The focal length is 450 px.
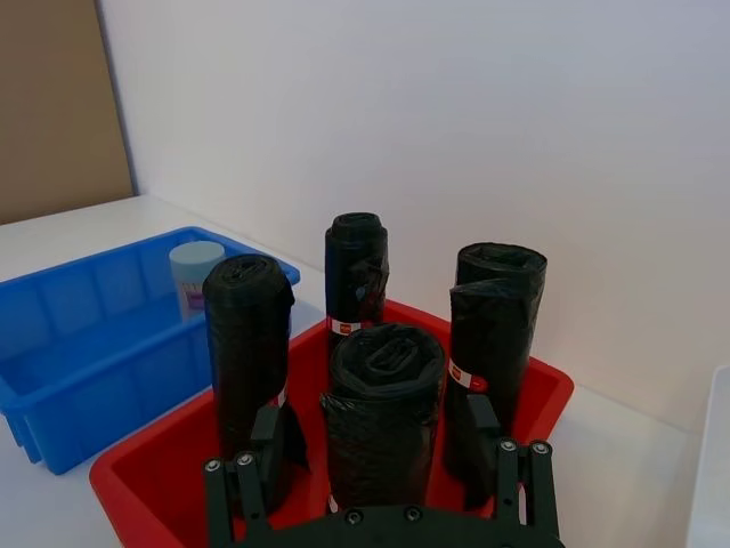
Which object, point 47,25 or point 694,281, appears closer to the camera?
point 694,281

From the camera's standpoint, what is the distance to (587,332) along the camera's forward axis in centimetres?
38.0

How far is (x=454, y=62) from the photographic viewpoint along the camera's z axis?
368mm

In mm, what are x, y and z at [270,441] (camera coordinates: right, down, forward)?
(-31, 56, 151)

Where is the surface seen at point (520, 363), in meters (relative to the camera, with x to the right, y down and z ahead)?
(0.088, 0.050, 0.251)

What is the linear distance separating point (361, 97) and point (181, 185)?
40.7cm

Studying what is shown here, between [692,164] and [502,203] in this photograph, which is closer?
[692,164]

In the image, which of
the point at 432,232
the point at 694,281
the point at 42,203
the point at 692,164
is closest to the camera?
the point at 692,164

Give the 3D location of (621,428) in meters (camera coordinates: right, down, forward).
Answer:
(0.205, 0.123, 0.355)

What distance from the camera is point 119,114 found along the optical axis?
2.508 feet

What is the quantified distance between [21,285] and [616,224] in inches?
19.11

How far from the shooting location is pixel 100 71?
0.71m

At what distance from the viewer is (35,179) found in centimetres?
68.6

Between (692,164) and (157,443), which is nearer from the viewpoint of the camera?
(157,443)

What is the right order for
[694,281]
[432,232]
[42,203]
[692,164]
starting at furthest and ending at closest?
[42,203]
[432,232]
[694,281]
[692,164]

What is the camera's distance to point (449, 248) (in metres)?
0.44

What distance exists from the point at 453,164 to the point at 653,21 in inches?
6.73

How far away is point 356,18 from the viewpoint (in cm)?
41.1

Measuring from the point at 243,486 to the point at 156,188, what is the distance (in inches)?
29.32

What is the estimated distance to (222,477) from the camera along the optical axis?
0.445 feet

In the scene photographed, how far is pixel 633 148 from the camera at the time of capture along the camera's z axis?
1.012 feet

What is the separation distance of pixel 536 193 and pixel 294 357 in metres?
0.23

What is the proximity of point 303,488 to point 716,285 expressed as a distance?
1.024 feet
